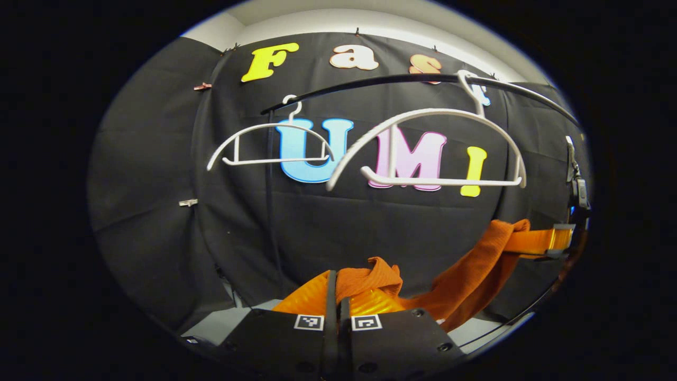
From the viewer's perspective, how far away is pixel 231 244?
0.845 metres

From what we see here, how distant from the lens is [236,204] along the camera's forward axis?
0.765 m

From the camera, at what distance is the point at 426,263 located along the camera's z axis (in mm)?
780

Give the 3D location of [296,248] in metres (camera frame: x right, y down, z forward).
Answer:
(-0.228, 0.341, 0.852)

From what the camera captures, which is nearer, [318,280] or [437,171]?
[318,280]

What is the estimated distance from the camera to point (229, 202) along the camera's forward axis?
2.496 ft

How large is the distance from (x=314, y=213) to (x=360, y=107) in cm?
59.1

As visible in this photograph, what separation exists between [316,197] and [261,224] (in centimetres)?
34.8

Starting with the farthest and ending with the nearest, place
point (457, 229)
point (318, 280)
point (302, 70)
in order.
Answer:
point (457, 229) → point (302, 70) → point (318, 280)

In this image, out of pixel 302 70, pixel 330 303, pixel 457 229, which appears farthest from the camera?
pixel 457 229

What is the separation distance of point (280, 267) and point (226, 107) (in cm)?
94.0

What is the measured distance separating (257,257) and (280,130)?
0.819 metres

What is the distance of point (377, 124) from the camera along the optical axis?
0.670 m

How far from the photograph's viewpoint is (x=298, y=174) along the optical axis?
714 millimetres

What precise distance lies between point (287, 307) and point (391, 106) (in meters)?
0.808

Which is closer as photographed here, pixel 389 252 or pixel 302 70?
pixel 302 70

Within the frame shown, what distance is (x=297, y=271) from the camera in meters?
0.913

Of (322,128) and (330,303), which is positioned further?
(322,128)

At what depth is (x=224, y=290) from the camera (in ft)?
2.527

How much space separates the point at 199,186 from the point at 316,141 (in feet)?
2.407

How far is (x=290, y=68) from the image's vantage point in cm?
59.0

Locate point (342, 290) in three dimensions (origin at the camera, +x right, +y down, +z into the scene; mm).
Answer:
(3, 76, 98)

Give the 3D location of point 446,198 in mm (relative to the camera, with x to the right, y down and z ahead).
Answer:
(526, 29, 703)
